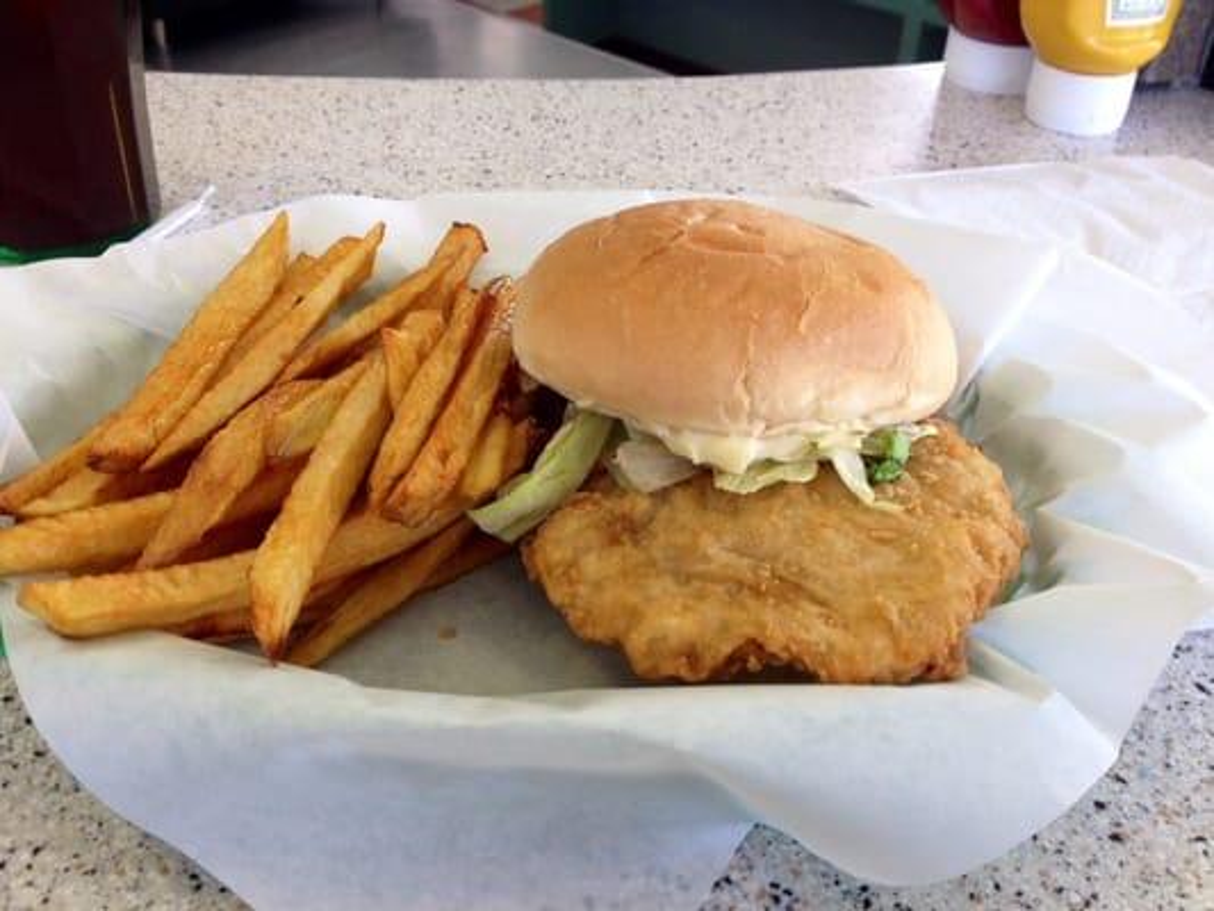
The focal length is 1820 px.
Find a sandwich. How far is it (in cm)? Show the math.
Location: (750, 452)
Edge pixels: (545, 251), (964, 666)
Size in the image = sqrt((964 - 545)**2 + (666 - 251)**2) = 590 px
Real size ~ 15.2 cm
Distance from the camera = focal length * real size / size in the image = 1820 * 15.2 / 590 = 46.9 cm
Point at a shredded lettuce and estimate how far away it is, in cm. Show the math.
Location: (547, 479)
Edge pixels: (490, 534), (609, 417)
Size in the image = sqrt((609 - 490)**2 + (534 - 417)**2) = 167 px
Real size ~ 4.5 cm
Distance from the camera = focal length * real size / size in the image = 1820 * 4.5 / 167 = 49.0 cm
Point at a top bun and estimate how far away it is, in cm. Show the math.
Location: (734, 324)
Edge pixels: (520, 301), (953, 347)
Size in the image = sqrt((953 - 520)**2 + (347 - 301)**2) = 435 px
Real size ~ 11.4 cm
Distance from the camera = focal length * real size / size in the image = 1820 * 11.4 / 435 = 47.7 cm
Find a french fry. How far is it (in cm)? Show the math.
Location: (206, 581)
Edge pixels: (28, 609), (456, 518)
Size in the image = sqrt((456 - 28)**2 + (609 - 518)**2) = 438 px
Real size ~ 10.5 cm
Distance from the camera = focal length * real size / size in the image = 1820 * 10.5 / 438 = 43.6 cm
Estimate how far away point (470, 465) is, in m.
0.476
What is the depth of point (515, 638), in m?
0.490
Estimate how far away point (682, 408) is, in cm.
46.5
